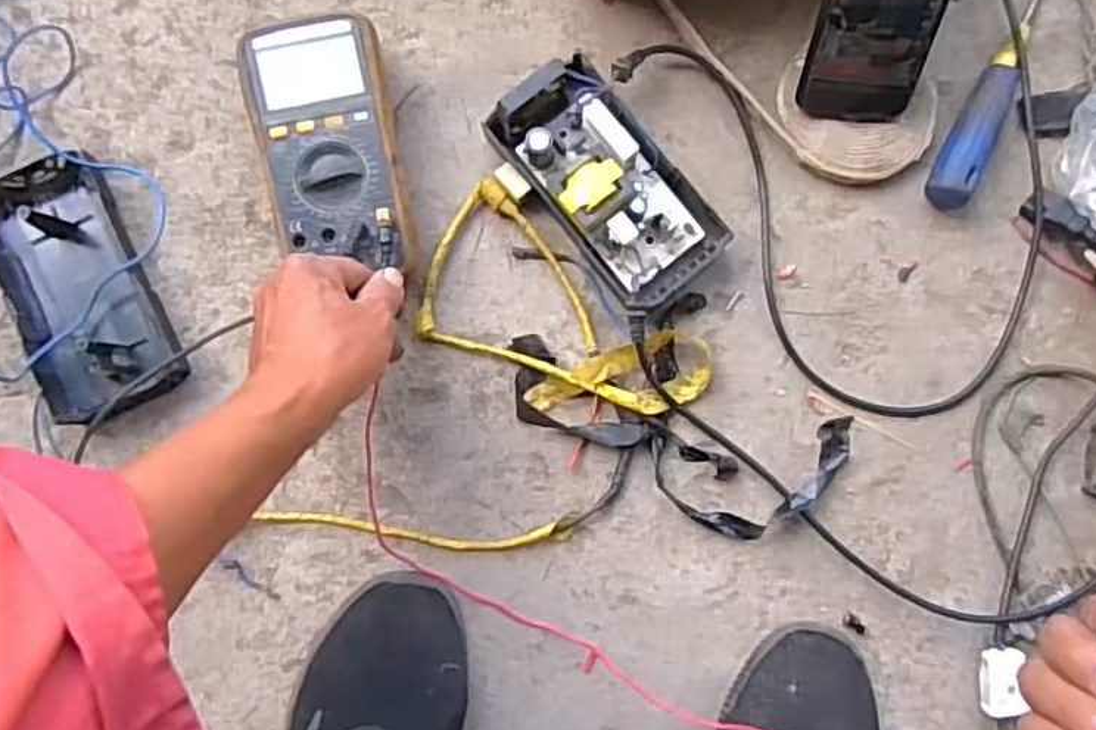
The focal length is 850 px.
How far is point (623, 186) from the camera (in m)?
0.541
